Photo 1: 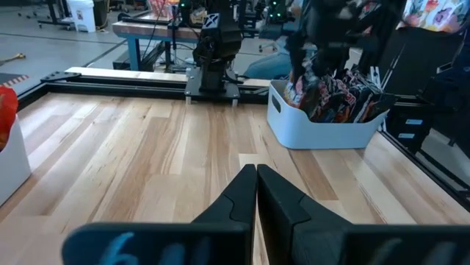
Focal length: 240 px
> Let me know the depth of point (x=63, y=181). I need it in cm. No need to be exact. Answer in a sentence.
Relative to the camera, point (x=63, y=181) sits at a depth of 31 cm.
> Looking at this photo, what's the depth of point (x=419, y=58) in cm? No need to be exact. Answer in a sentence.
Measured from the camera, point (x=419, y=58) is 263 cm away.
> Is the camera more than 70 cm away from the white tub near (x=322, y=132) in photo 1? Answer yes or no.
No.
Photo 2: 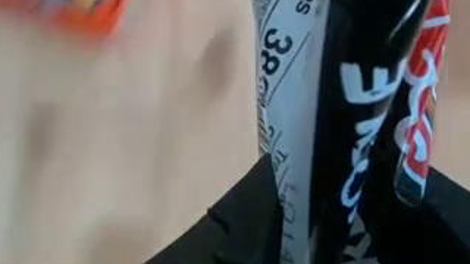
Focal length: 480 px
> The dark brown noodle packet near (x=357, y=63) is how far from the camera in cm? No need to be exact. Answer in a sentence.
The distance between the camera and the dark brown noodle packet near (x=357, y=63) comes out to 6 cm.
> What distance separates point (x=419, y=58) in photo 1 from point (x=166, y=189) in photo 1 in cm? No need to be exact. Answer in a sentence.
Point (x=166, y=189) in photo 1 lies at a distance from point (x=419, y=58) in photo 1 of about 328 cm.
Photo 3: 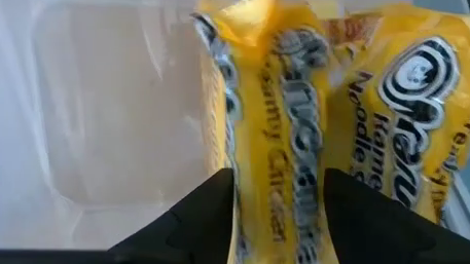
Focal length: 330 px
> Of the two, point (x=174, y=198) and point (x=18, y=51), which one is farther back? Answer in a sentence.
Comparing point (x=174, y=198) with point (x=18, y=51), the object at greater depth is point (x=174, y=198).
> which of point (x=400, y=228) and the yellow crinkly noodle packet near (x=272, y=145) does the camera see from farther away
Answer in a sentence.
Seen from the camera, of point (x=400, y=228) and the yellow crinkly noodle packet near (x=272, y=145) the further one is the yellow crinkly noodle packet near (x=272, y=145).
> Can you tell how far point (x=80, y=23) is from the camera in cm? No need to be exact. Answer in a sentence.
The distance between the camera and point (x=80, y=23) comes out to 18 cm.
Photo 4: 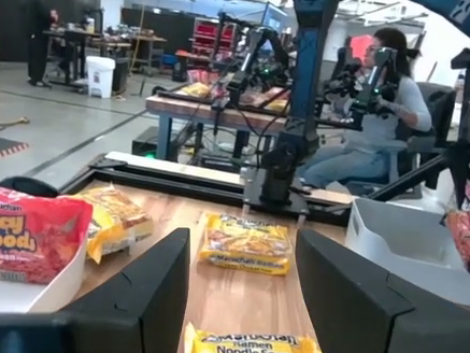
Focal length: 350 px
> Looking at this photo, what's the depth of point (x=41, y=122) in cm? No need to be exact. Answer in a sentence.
Relative to the camera, point (x=41, y=122) sits at a depth of 402 cm.
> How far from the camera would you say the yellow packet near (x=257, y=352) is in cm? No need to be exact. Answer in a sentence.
The depth of the yellow packet near (x=257, y=352) is 32 cm.
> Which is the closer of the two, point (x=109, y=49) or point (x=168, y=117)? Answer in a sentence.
Out of point (x=109, y=49) and point (x=168, y=117), closest to the camera is point (x=168, y=117).
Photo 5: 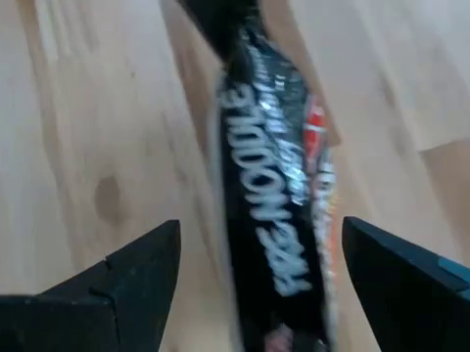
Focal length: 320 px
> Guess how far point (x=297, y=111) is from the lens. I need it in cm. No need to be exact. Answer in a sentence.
The distance from the camera to point (x=297, y=111) is 9 cm.
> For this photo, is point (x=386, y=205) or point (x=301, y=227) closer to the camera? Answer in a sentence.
Of point (x=386, y=205) and point (x=301, y=227), the shallower in depth is point (x=301, y=227).
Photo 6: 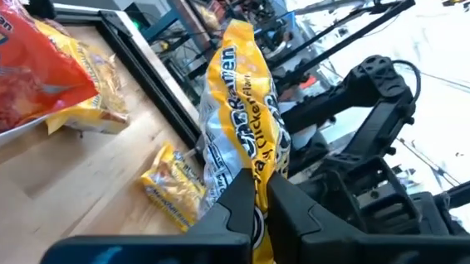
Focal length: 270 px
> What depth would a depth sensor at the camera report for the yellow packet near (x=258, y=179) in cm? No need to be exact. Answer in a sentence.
By my estimate, the yellow packet near (x=258, y=179) is 9 cm from the camera.
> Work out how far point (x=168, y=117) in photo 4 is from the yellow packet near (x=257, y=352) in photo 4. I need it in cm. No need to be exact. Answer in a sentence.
Taking depth into account, point (x=168, y=117) in photo 4 and the yellow packet near (x=257, y=352) in photo 4 are 154 cm apart.
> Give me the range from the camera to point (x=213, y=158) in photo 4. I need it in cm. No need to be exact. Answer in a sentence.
The camera is separated from point (x=213, y=158) in photo 4 by 299 cm.
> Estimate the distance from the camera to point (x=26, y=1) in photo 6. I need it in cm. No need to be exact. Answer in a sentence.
The picture puts point (x=26, y=1) in photo 6 at a depth of 36 cm.
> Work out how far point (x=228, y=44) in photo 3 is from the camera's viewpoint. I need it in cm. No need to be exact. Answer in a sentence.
The camera sees point (x=228, y=44) in photo 3 at a depth of 9 cm.
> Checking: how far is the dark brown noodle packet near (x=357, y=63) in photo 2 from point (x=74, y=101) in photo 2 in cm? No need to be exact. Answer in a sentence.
In the real scene, the dark brown noodle packet near (x=357, y=63) in photo 2 and point (x=74, y=101) in photo 2 are separated by 26 cm, point to point.
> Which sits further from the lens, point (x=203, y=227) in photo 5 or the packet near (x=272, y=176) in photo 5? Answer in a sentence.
Ranking the packet near (x=272, y=176) in photo 5 and point (x=203, y=227) in photo 5 by depth, the farther comes out as point (x=203, y=227) in photo 5.
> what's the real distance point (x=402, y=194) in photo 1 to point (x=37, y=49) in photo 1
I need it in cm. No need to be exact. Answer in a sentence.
Going straight from point (x=402, y=194) in photo 1 to point (x=37, y=49) in photo 1 covers 487 cm.
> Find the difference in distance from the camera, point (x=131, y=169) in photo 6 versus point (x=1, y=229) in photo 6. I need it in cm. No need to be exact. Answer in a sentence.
The extra depth of point (x=131, y=169) in photo 6 over point (x=1, y=229) in photo 6 is 18 cm.
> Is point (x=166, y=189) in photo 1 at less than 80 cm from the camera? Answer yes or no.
Yes.
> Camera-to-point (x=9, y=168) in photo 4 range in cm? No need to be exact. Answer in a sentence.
In camera coordinates, point (x=9, y=168) in photo 4 has a depth of 275 cm.
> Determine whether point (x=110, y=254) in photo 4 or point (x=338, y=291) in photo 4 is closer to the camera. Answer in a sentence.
Between point (x=110, y=254) in photo 4 and point (x=338, y=291) in photo 4, the lens is nearest to point (x=338, y=291) in photo 4.
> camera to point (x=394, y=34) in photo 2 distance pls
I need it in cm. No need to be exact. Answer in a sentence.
The scene depth at point (x=394, y=34) in photo 2 is 6 cm.
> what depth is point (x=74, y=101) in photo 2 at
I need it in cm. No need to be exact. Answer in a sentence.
The range from the camera to point (x=74, y=101) in photo 2 is 29 cm.
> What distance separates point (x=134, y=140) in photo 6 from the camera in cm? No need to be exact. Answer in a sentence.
The estimated depth of point (x=134, y=140) in photo 6 from the camera is 44 cm.
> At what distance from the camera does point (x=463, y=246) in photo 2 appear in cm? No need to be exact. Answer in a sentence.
Along the camera's viewing axis, point (x=463, y=246) in photo 2 is 6 cm out.
